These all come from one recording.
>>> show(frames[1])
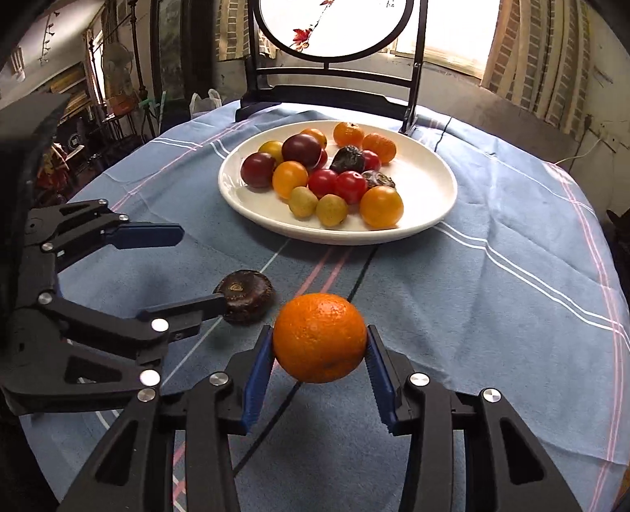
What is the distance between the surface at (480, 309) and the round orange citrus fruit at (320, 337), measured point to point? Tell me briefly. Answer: 0.146 m
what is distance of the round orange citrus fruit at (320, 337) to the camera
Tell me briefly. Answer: Around 0.099 m.
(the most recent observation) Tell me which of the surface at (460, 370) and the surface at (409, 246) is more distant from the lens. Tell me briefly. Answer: My answer is the surface at (409, 246).
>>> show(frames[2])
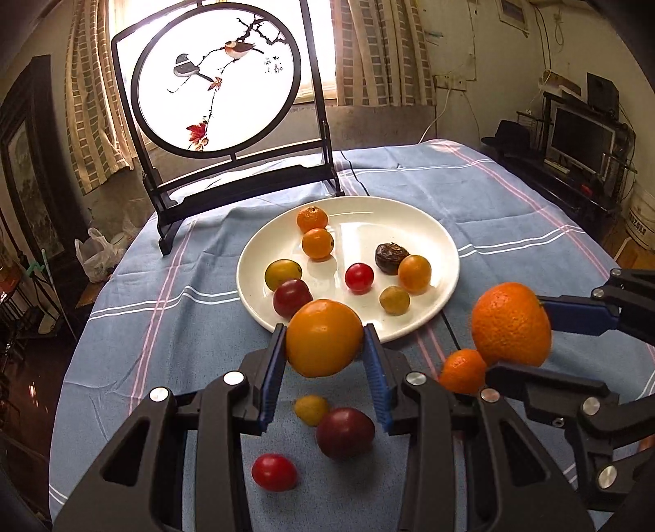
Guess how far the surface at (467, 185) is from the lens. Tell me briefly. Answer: I'd say 0.442 m.
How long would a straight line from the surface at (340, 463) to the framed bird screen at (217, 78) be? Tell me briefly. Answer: Roughly 0.523 m in a straight line.
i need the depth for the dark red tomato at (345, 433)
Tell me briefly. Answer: The depth is 0.138 m.
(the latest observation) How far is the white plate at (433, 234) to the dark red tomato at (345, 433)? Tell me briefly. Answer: I'd say 0.252 m.
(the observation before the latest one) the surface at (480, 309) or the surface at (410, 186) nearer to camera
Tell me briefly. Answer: Pretty sure it's the surface at (480, 309).
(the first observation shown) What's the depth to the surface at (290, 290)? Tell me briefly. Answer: The surface at (290, 290) sits about 0.184 m away.
